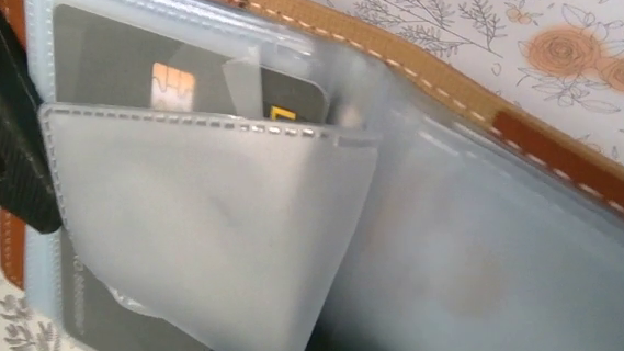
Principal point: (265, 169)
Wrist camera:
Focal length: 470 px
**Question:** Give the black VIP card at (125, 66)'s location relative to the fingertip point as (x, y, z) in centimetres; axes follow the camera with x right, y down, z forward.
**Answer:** (-2.7, -5.2, -1.1)

